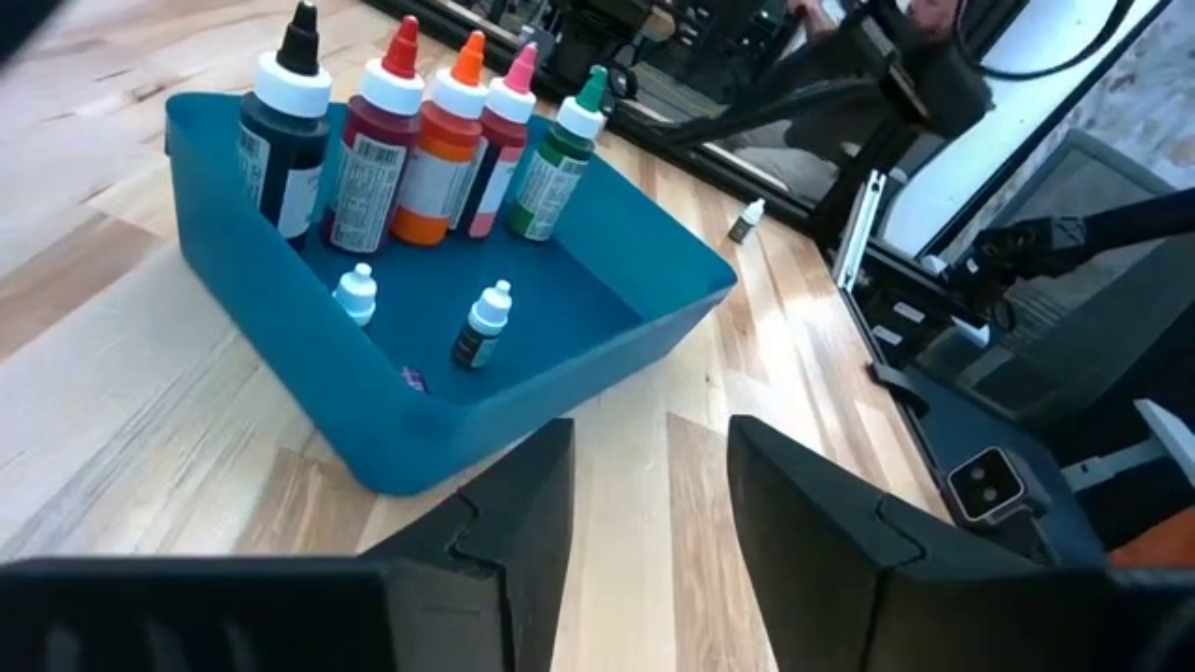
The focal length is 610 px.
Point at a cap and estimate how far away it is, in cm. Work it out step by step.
Position in the image: (359, 290)
Edges: (344, 273), (374, 309)
Span in the image = sqrt((374 - 344)^2 + (309 - 273)^2) = 47 px
Real span ≈ 1.9 cm
Depth = focal length * real span / span in the image = 610 * 1.9 / 47 = 24.7 cm
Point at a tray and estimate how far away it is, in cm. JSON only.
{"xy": [624, 280], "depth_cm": 42.9}
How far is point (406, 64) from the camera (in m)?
0.280
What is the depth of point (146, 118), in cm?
33.2
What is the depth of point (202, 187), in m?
0.236
